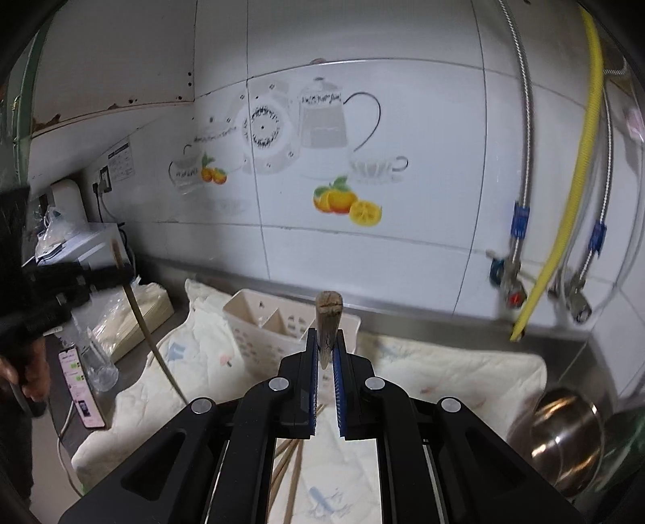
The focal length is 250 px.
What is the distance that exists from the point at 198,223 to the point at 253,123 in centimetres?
24.7

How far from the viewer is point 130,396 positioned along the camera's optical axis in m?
0.32

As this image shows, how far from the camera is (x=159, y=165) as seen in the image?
42.5 centimetres

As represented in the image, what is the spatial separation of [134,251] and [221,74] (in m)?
0.64

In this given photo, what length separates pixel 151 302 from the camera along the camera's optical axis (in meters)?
0.51

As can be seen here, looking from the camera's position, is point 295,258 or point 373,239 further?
point 295,258

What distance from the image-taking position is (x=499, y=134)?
0.683ft

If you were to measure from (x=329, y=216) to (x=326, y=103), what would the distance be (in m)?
0.16

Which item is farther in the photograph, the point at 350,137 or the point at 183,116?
the point at 183,116

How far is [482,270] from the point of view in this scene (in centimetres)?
30.5

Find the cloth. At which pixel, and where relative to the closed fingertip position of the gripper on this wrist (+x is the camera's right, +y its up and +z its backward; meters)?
(443, 363), offset (0.200, -0.111, -0.229)

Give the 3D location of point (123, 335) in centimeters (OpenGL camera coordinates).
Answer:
(-45.4, -14.1, -42.3)

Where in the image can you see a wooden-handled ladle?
(328, 318)

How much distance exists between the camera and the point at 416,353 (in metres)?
0.37

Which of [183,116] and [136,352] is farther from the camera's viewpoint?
[136,352]

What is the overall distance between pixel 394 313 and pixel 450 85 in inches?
13.22

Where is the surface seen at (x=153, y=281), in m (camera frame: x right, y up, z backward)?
(-0.495, -0.020, -0.609)

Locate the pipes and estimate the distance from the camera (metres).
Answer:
[519,226], 0.224 metres

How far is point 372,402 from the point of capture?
7.1 cm

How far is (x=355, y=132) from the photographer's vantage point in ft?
0.92
